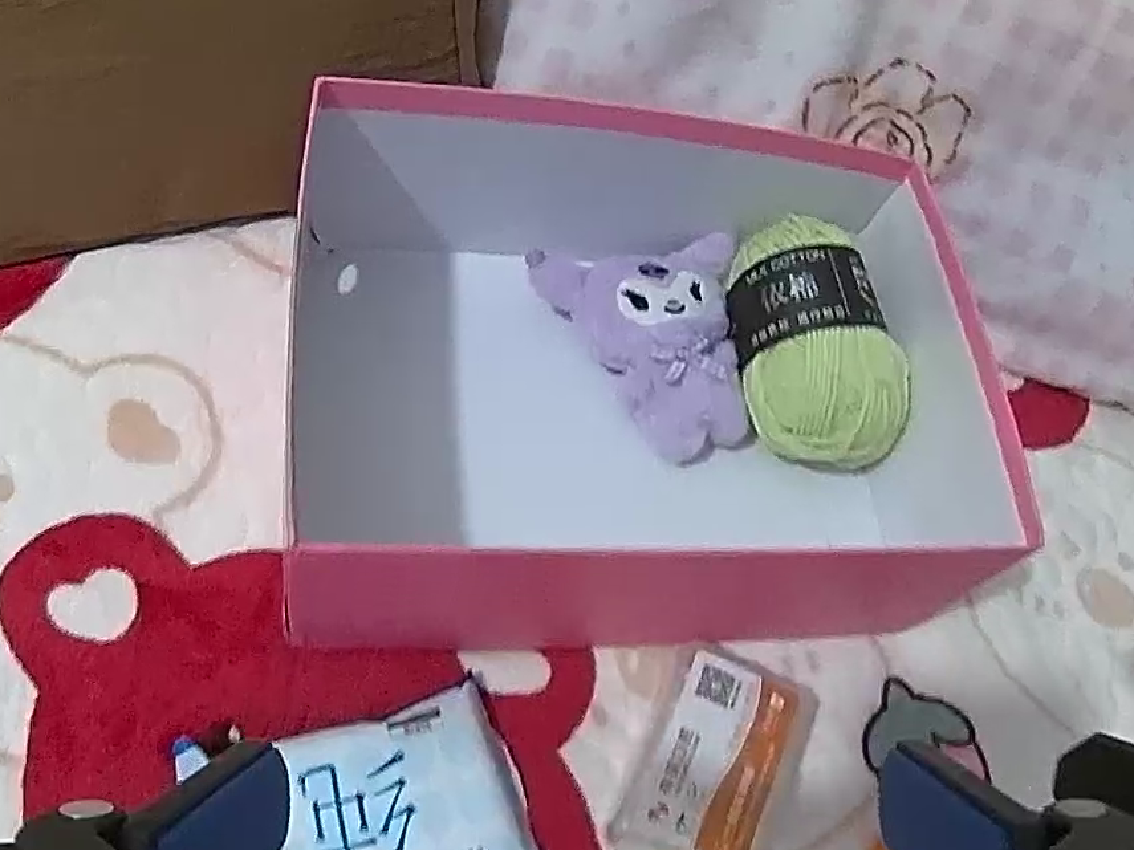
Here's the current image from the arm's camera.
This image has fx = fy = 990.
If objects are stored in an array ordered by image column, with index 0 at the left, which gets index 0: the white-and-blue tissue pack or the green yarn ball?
the white-and-blue tissue pack
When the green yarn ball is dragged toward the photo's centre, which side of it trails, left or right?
right
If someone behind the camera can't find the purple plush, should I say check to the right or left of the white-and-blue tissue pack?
right
